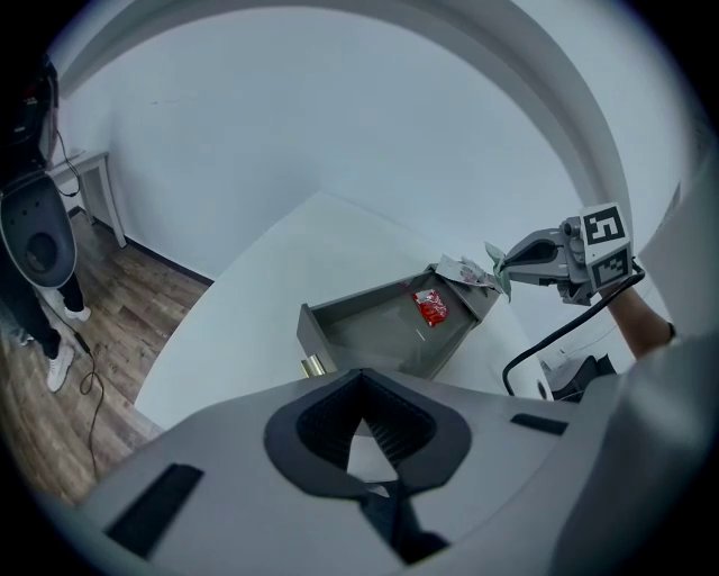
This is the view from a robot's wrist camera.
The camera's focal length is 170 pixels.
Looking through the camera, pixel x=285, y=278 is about 8.3 inches away.
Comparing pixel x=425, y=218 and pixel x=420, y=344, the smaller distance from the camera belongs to pixel x=420, y=344.
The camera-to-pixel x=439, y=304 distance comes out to 10.3 inches.
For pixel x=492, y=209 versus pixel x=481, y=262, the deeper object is pixel x=481, y=262.
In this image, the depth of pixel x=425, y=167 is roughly 16.9 inches.
